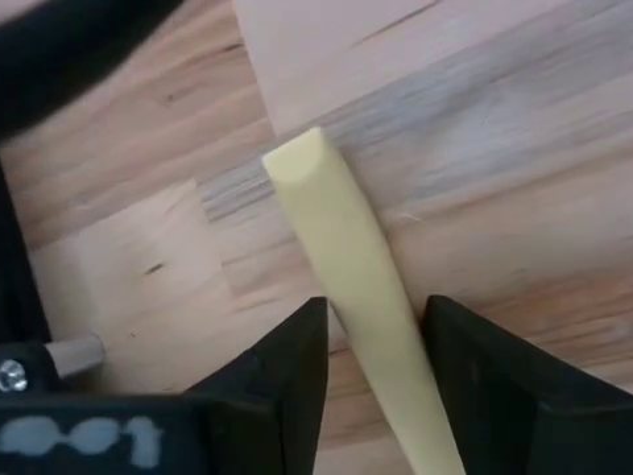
For this image, determine the depth of the cream-coloured slender utensil handle at column 348, row 251.
10.7 cm

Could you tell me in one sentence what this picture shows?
A close-up view of a long, pale yellow bar-shaped object between two black gripper fingers, above a wooden surface with varied light brown and greyish grain.

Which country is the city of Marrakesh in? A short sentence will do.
Marrakesh is in Morocco.

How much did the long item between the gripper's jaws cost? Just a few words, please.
Can't tell from the photo.

Distance of the spot at pixel column 342, row 139 from the lens?
11.1 cm

Can you tell me which is farther away, the spot at pixel column 27, row 281 or the spot at pixel column 553, row 106?
the spot at pixel column 27, row 281

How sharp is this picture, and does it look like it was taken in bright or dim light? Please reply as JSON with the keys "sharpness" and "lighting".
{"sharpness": "somewhat soft and blurry", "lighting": "fairly bright and diffuse"}

Would you say the spot at pixel column 541, row 288 is behind the spot at pixel column 83, row 322, depth-wise, from the camera's view? Reply YES or NO.
NO

